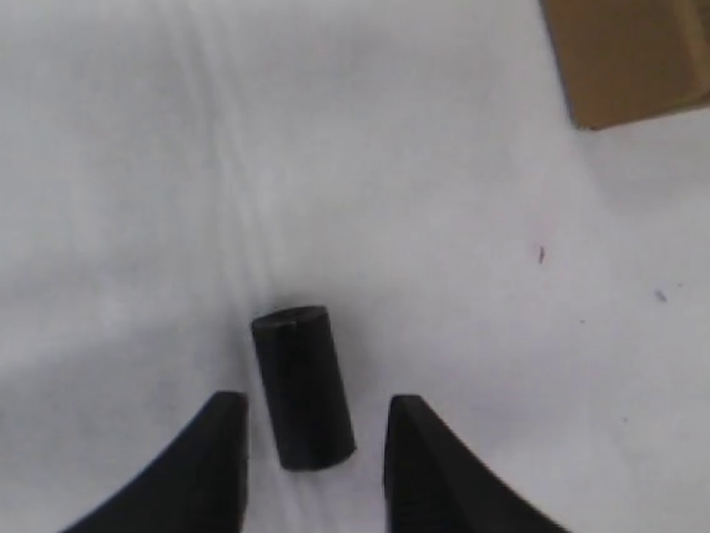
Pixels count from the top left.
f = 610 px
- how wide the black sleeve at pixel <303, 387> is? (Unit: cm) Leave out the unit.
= 1.7
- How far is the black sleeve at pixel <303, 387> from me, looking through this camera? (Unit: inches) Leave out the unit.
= 5.1
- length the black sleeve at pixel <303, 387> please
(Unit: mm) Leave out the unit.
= 35
